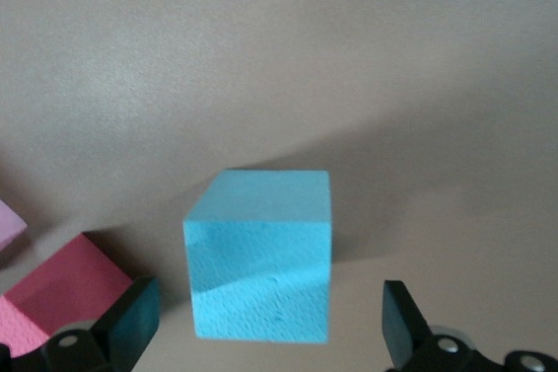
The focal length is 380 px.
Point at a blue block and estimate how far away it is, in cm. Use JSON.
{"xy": [257, 232], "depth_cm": 15.1}
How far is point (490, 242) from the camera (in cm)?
21.1
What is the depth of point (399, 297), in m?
0.135
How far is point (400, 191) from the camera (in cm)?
20.6
